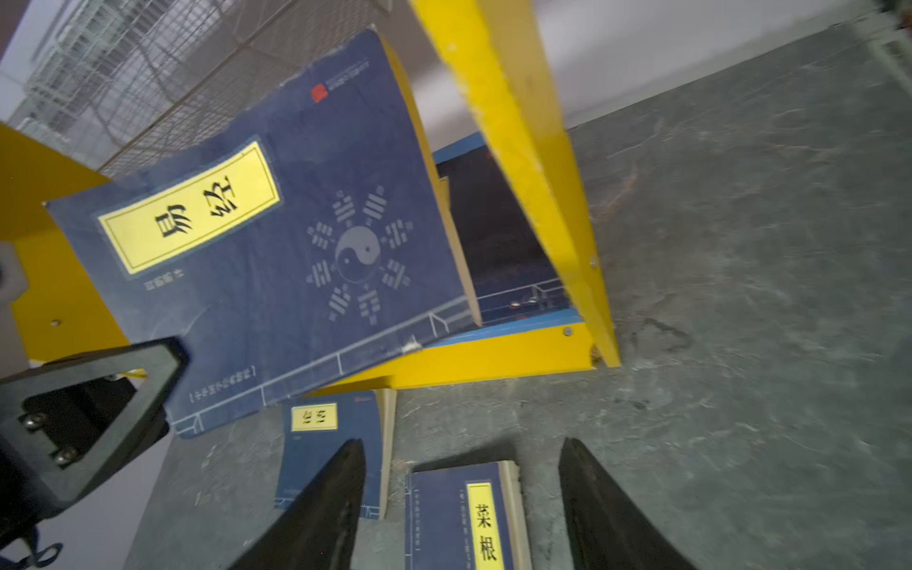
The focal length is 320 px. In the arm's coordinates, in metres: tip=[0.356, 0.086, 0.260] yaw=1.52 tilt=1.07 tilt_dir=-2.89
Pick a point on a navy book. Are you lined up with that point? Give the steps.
Navy book: at (277, 248)
Spot straight below the gripper: (593, 472)
Offset right in the picture ≈ -0.095 m
Offset up in the picture ≈ 0.088 m
Picture right, in the arm's axes = (cos(yaw), sin(yaw)) = (cos(1.52), sin(1.52)) = (0.051, 0.999)
Picture up, in the arm's axes = (-sin(yaw), cos(yaw)) = (-0.999, 0.051)
Move = offset right * picture right + offset up * picture up = -0.095 * (0.051, 0.999) + 0.088 * (-0.999, 0.051) = (-0.093, -0.090) m
New position = tip + move = (0.356, 0.086) + (-0.093, -0.090) = (0.263, -0.004) m
Distance to move = sqrt((-0.093)^2 + (-0.090)^2) = 0.129 m
Lined up (within 0.02 m)? 0.129 >= 0.02, so no
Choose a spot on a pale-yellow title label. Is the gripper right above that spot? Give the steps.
Pale-yellow title label: at (311, 418)
Spot straight below the gripper: (593, 472)
Offset right in the picture ≈ -0.354 m
Offset up in the picture ≈ 0.059 m
Picture right, in the arm's axes = (cos(yaw), sin(yaw)) = (cos(1.52), sin(1.52)) = (0.051, 0.999)
Picture up, in the arm's axes = (-sin(yaw), cos(yaw)) = (-0.999, 0.051)
Move = offset right * picture right + offset up * picture up = -0.354 * (0.051, 0.999) + 0.059 * (-0.999, 0.051) = (-0.077, -0.351) m
New position = tip + move = (0.356, 0.086) + (-0.077, -0.351) = (0.279, -0.265) m
Distance to move = sqrt((-0.077)^2 + (-0.351)^2) = 0.359 m
Lined up (within 0.02 m)? 0.359 >= 0.02, so no
